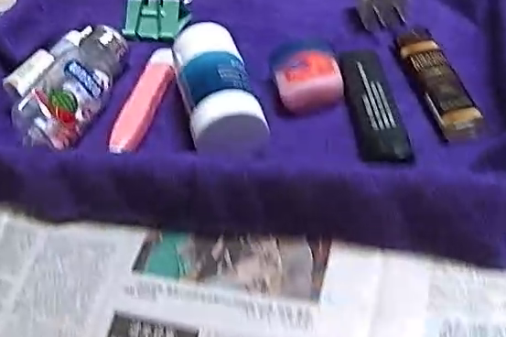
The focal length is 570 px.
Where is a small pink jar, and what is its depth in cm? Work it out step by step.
Location: (304, 74)
Edge pixels: (276, 84), (337, 66)
Apparent span = √((337 - 276)² + (84 - 66)²) = 64 px
Physical span ≈ 3.3 cm
Distance from the camera = focal length × physical span / apparent span = 570 × 3.3 / 64 = 29.4 cm
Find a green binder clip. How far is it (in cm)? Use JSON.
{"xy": [155, 13], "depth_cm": 34.1}
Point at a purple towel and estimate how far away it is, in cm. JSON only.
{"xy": [259, 191], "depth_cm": 23.3}
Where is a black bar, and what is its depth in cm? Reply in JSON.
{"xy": [375, 107], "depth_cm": 27.4}
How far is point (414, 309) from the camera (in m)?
0.225
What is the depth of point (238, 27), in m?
0.343
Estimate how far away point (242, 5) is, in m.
0.358
